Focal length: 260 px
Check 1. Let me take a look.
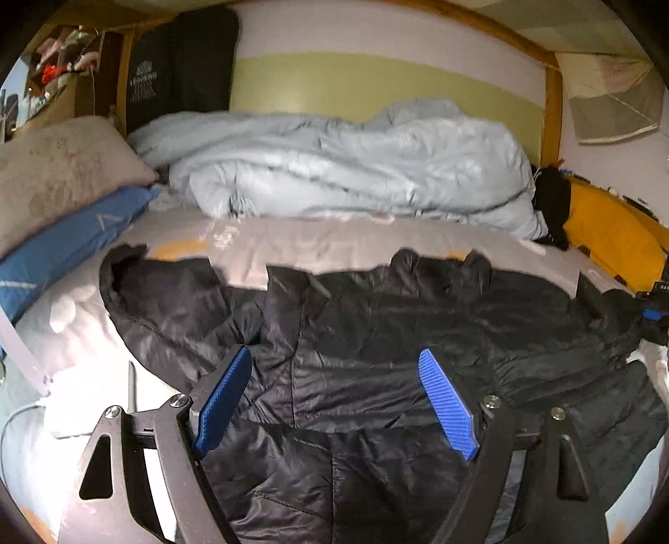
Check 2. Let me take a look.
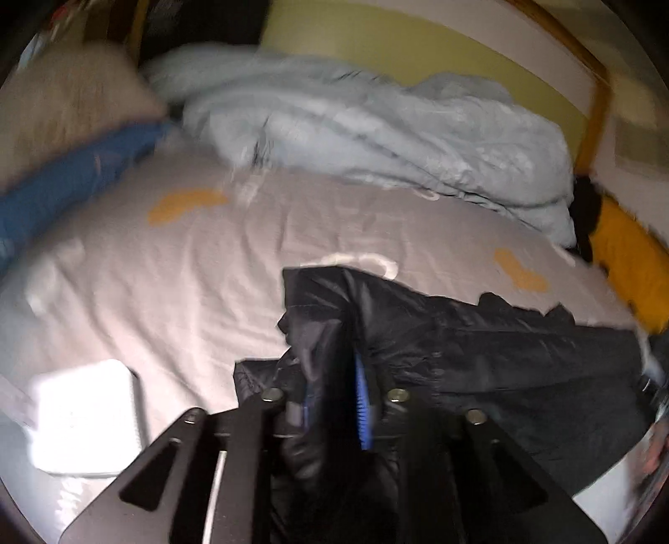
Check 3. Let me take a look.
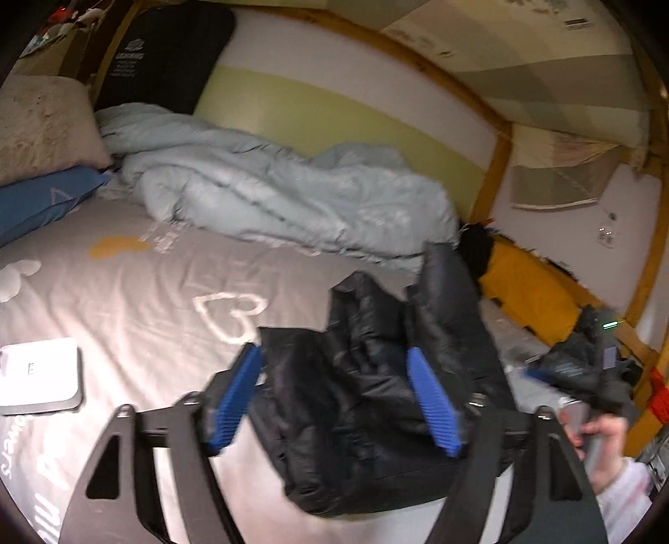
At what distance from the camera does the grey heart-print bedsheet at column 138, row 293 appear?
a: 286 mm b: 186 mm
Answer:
a: 286 mm
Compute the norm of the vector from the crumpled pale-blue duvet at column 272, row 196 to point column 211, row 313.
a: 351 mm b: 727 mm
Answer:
a: 351 mm
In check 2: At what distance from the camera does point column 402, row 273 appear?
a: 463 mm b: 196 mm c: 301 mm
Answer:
c: 301 mm
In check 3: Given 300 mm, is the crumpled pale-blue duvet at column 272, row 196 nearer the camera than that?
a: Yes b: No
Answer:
b: No
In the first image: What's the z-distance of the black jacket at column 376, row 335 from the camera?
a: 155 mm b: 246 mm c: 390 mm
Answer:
b: 246 mm
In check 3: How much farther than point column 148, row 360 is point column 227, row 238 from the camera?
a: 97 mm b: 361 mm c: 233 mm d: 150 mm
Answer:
b: 361 mm
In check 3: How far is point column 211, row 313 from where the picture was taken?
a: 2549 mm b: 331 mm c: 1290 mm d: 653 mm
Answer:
b: 331 mm
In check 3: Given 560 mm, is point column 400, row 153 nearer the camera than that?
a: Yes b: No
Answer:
b: No
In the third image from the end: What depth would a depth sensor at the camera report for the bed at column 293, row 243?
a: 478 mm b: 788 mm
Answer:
a: 478 mm
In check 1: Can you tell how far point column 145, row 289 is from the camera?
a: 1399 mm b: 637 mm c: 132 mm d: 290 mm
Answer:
d: 290 mm
